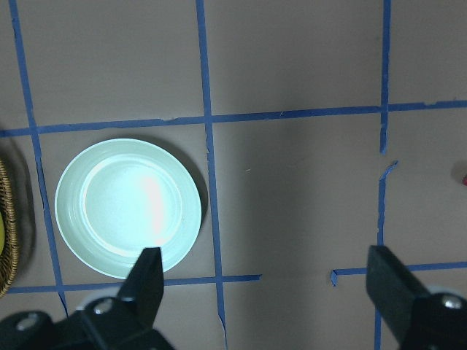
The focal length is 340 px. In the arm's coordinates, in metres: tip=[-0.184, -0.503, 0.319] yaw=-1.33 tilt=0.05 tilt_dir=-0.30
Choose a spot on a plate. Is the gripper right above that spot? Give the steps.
Plate: at (127, 198)
Spot straight below the gripper: (247, 163)
Offset right in the image: about -0.170 m
Offset up in the image: about -0.046 m
Image right, in the arm's axes = (cos(yaw), sin(yaw)) = (cos(-1.33), sin(-1.33)) = (0.238, -0.971)
Image up, in the arm's axes = (-sin(yaw), cos(yaw)) = (0.971, 0.238)
Move = offset right * image right + offset up * image up = -0.170 * (0.238, -0.971) + (-0.046) * (0.971, 0.238) = (-0.085, 0.154) m
Goal = tip + move = (-0.184, -0.503) + (-0.085, 0.154) = (-0.269, -0.349) m
Distance to move = sqrt((-0.085)^2 + 0.154^2) = 0.176 m
Lined up (within 0.02 m)? 0.176 >= 0.02, so no
